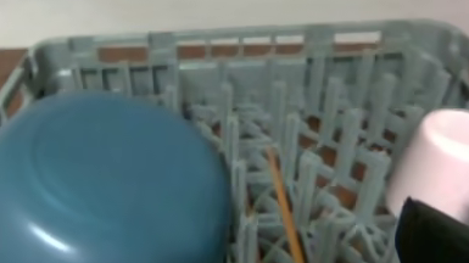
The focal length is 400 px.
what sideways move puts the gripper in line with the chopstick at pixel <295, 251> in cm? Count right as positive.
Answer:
7.6
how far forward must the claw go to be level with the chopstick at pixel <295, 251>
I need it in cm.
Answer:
15.6
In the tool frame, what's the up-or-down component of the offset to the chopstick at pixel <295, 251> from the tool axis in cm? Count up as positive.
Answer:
-16.9
